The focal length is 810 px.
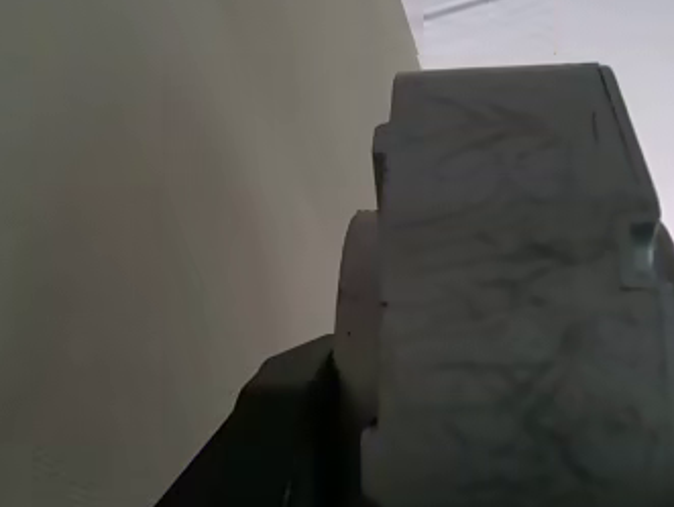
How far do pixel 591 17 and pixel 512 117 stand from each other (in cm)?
56.9

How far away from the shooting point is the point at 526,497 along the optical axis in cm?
6.8

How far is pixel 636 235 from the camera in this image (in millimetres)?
78

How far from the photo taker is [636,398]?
6.9cm

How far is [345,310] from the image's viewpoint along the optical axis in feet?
0.307

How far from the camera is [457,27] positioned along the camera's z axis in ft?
2.026

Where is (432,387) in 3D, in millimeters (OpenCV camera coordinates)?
(9, 12, 72)

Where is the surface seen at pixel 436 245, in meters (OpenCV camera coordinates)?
(0.010, -0.001, 0.080)

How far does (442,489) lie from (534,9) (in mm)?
592

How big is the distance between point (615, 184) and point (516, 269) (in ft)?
0.053

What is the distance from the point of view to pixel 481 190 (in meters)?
0.084

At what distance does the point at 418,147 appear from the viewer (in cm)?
8.9

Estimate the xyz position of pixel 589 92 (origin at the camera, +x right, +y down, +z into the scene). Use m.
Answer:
(0.030, -0.019, 0.093)

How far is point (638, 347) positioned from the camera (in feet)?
0.233

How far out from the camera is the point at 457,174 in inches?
3.38
